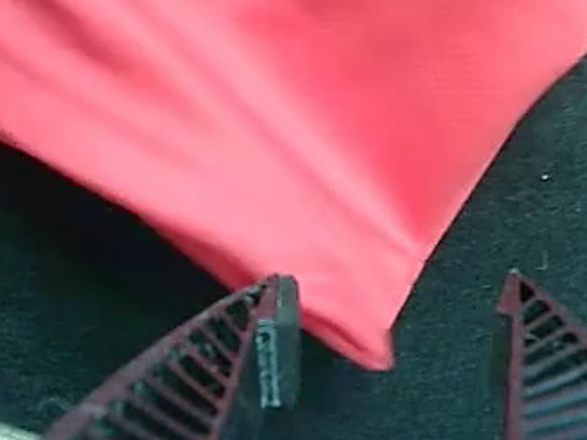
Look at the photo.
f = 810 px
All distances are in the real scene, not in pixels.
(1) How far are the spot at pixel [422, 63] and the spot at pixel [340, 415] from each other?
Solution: Approximately 0.092 metres.
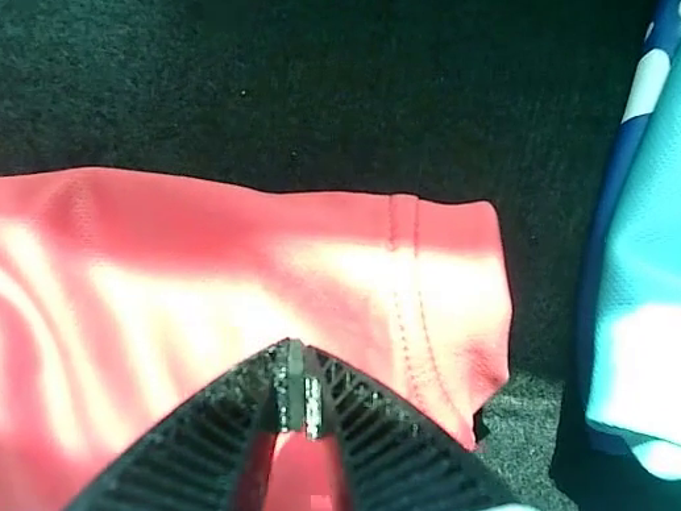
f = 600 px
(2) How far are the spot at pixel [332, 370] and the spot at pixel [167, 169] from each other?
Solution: Approximately 0.100 metres.
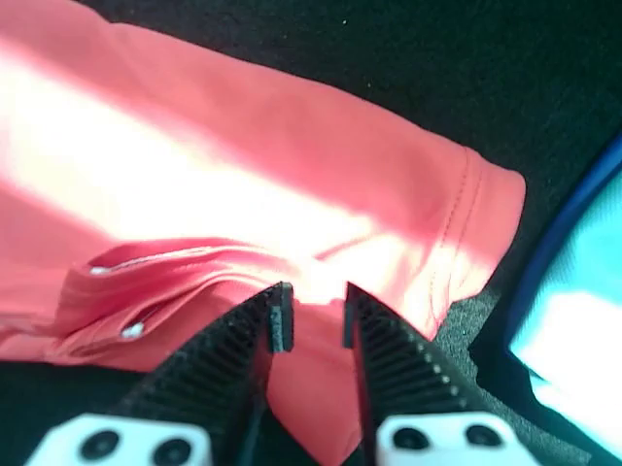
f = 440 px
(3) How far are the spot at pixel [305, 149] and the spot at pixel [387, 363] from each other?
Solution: Approximately 0.104 metres.
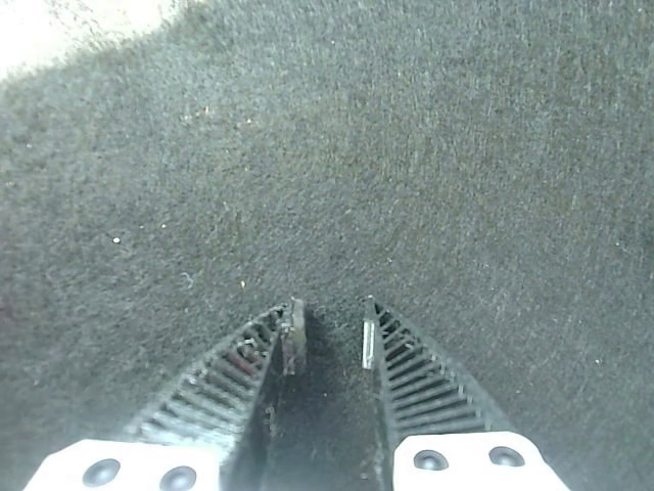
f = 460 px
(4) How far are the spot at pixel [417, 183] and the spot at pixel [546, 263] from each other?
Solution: Approximately 0.048 metres.
